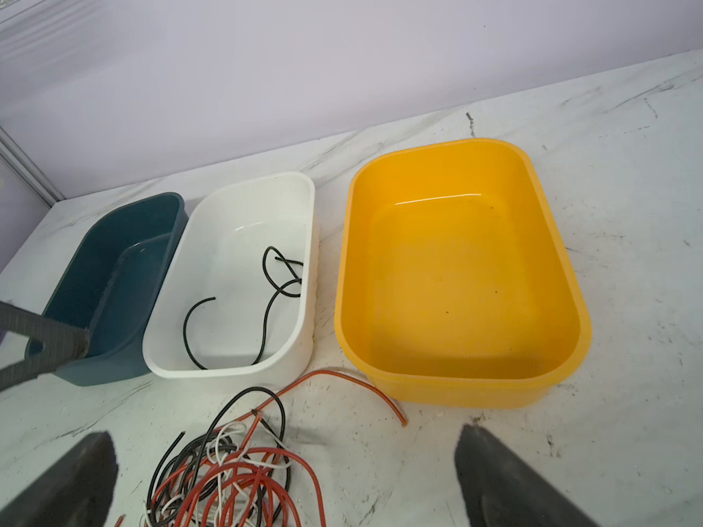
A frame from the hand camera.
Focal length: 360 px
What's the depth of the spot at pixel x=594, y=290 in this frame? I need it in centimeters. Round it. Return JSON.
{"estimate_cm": 34}
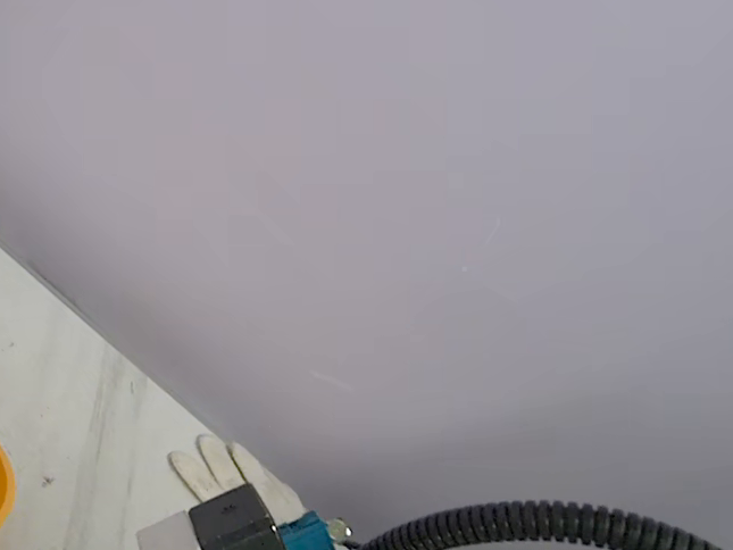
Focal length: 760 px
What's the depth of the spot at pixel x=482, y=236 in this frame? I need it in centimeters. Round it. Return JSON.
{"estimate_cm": 71}
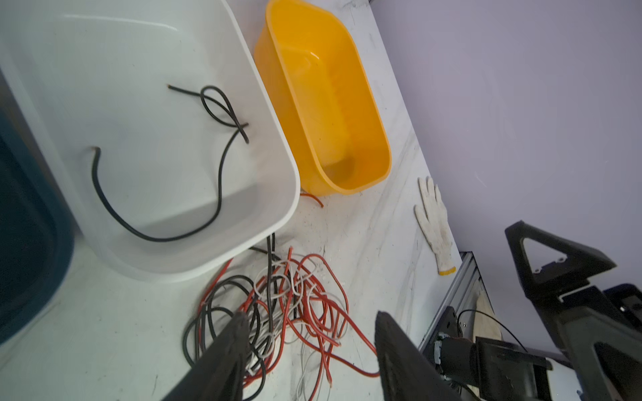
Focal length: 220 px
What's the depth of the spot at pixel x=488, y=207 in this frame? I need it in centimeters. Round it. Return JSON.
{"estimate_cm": 58}
